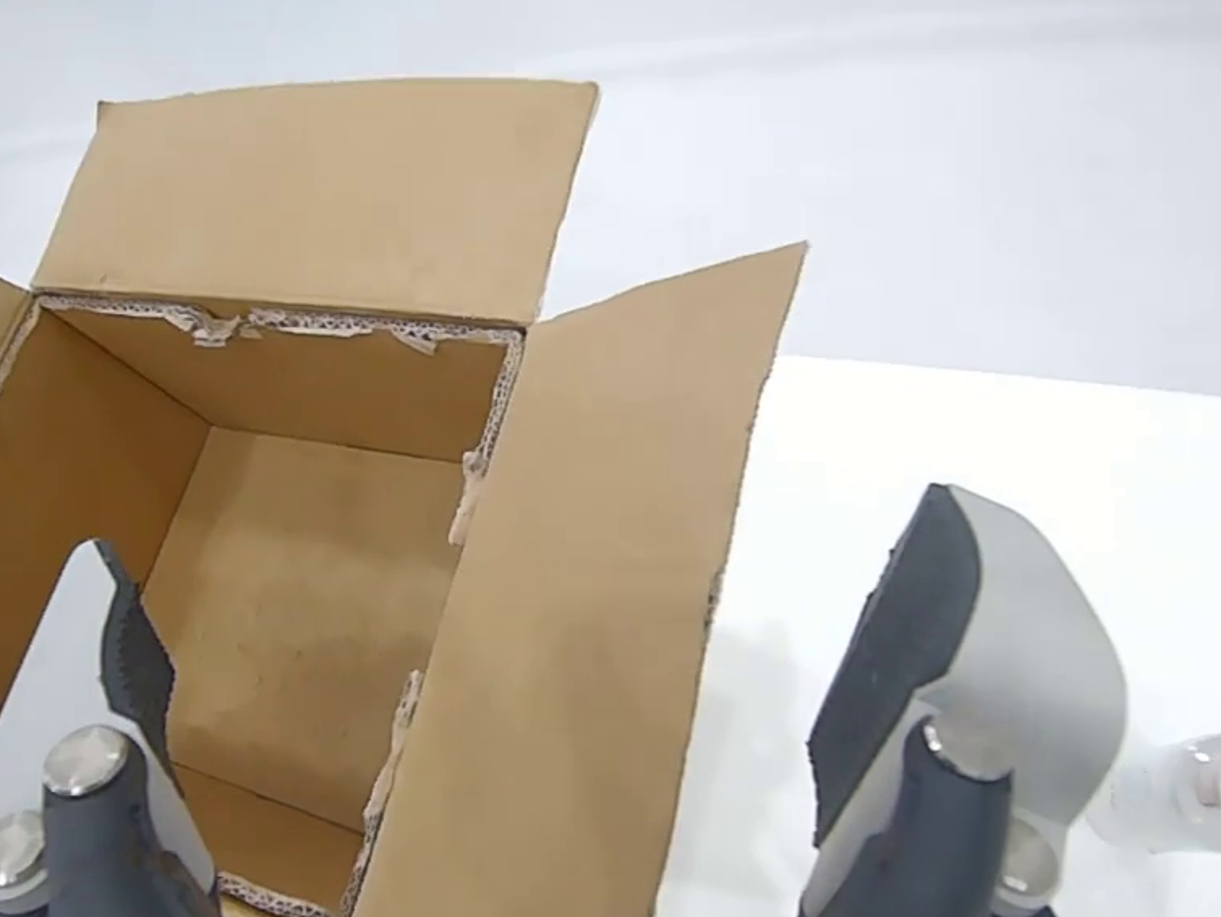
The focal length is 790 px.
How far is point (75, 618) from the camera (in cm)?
9.9
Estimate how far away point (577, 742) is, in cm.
21.8
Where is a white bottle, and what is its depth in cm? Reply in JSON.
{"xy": [1218, 791], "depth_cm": 23.7}
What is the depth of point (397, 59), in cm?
159.2
